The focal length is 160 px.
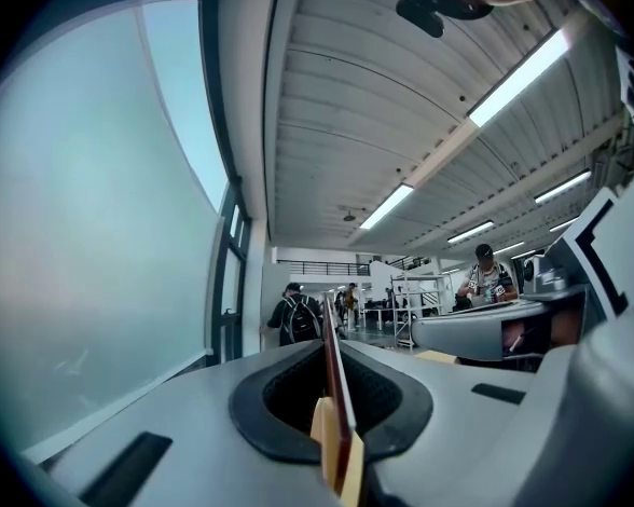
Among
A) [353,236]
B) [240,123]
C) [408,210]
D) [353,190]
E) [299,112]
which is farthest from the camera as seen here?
[353,236]

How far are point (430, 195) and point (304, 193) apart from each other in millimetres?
2131

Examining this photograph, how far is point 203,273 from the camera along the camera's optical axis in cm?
118.7

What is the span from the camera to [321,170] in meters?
2.043

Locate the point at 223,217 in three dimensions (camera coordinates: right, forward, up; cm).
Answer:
(-91.8, 148.6, 36.0)

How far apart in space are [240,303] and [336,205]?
7.189ft

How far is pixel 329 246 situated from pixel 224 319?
296.1cm

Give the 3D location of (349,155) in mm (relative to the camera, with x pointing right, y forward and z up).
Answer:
(384, 1788, 1182)

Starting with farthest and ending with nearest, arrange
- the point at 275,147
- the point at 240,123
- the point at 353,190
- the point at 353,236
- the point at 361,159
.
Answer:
the point at 353,236 → the point at 353,190 → the point at 361,159 → the point at 275,147 → the point at 240,123

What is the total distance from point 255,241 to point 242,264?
44.0 centimetres

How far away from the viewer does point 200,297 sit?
111.8 centimetres

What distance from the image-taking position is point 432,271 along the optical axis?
4.398m

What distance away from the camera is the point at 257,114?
1.071 meters

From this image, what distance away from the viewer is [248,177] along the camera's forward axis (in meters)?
1.748

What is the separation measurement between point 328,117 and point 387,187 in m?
1.380

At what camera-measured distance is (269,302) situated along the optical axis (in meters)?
2.231

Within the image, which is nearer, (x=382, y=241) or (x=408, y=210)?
(x=408, y=210)

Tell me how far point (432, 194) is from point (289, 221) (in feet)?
8.972

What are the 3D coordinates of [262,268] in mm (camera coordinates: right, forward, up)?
(-810, 2363, -213)

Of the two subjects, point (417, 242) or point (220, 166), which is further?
point (417, 242)

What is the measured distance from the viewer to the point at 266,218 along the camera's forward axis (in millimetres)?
2711

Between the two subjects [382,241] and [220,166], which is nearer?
[220,166]

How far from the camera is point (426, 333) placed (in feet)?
0.350
